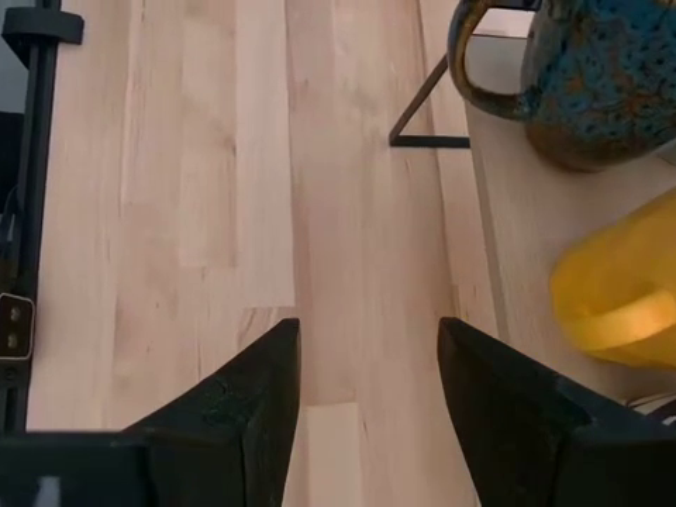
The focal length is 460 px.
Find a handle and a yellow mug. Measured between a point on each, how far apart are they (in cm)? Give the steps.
Handle: pixel (618, 328), depth ≈ 17.0 cm
Yellow mug: pixel (668, 286), depth ≈ 17.2 cm
Offset across the image ≈ 2.5 cm
Depth offset = 17.2 - 17.0 = 0.2 cm
Total distance = √(offset across the image² + depth offset²) = √(2.5² + 0.2²) = 2.5 cm
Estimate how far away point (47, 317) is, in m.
0.339
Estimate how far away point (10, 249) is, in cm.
33.5
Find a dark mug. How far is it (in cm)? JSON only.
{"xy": [637, 64], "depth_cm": 18.4}
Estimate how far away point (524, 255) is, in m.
0.256
